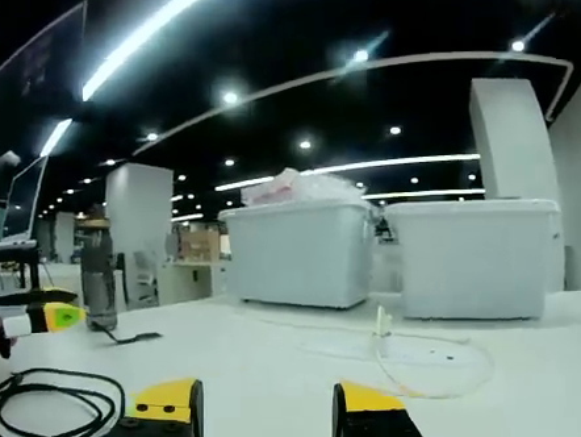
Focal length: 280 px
The distance from the camera to the point at (134, 263) is 431.3 cm.
The white desktop at pixel (275, 367) has a depth from the camera of 32.3 cm.
The estimated depth of the point at (330, 246) from the camera is 66.9 cm.
Measured from the camera, the point at (222, 67) is 284.9 cm away.
Looking at the point at (164, 254) and the point at (249, 292), the camera sits closer to the point at (249, 292).
Of the point at (284, 383) and the point at (258, 271), the camera is closer to the point at (284, 383).
